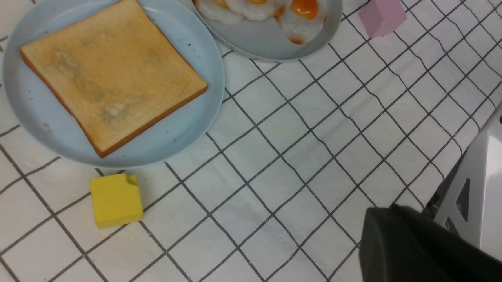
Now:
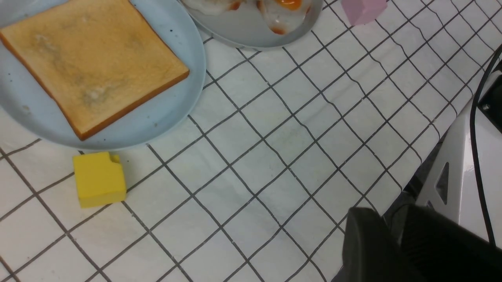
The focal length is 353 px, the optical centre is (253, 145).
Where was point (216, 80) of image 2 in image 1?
[233, 96]
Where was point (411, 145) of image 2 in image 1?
[431, 161]
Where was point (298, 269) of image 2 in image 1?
out of view
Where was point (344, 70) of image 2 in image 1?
[362, 84]
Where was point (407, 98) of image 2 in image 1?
[427, 112]
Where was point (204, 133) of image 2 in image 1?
[221, 150]
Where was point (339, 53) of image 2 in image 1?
[357, 66]
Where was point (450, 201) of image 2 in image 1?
[471, 218]
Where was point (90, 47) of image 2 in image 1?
[108, 64]
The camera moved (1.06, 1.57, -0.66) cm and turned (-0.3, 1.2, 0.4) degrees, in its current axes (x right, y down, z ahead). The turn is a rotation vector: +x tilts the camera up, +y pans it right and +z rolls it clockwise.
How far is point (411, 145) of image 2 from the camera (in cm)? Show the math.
In image 1: (431, 161)
Lens distortion: small
Without the rotation = (431, 161) rotated by (0.3, -1.2, -0.4) degrees = (422, 158)
Parallax in y = 158 - 145 = 13 px
Pixels from centre = 158 - 145 = 13 px
Depth = (focal length * move down - pixels from centre * move ahead) / parallax = (353 * 1.57 - 13 * (-0.66)) / 13 = (554.21 - (-8.58)) / 13 = 562.79 / 13 = 43.3 cm
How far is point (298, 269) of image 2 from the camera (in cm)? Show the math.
In image 1: out of view, so can't triangulate
Depth by eye ~ 35.0 cm
